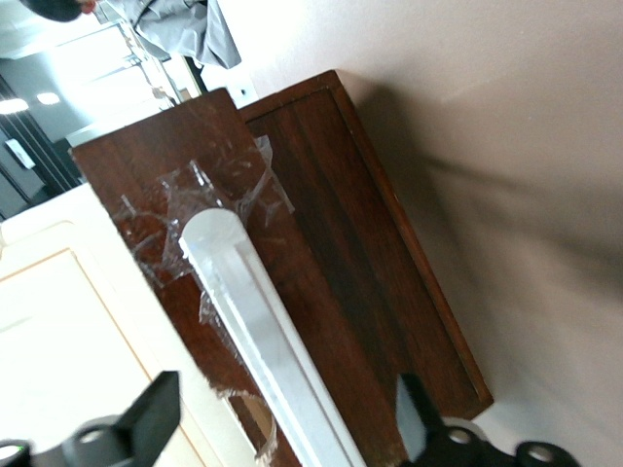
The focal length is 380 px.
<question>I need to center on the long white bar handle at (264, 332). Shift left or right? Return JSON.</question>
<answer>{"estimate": "left"}</answer>
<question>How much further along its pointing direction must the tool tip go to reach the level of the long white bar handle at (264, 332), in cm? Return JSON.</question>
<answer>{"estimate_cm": 1.1}</answer>
